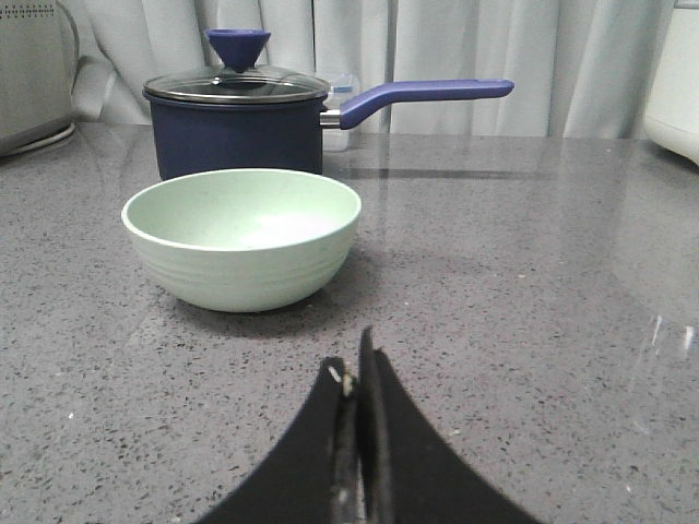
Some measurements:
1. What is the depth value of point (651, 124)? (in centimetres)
63.7 centimetres
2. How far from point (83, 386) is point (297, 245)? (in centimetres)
11.7 centimetres
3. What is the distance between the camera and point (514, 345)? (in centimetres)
28.4 centimetres
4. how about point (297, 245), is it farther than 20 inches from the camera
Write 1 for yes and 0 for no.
0
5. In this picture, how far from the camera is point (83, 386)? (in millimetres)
247 millimetres
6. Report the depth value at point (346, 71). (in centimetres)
72.0 centimetres
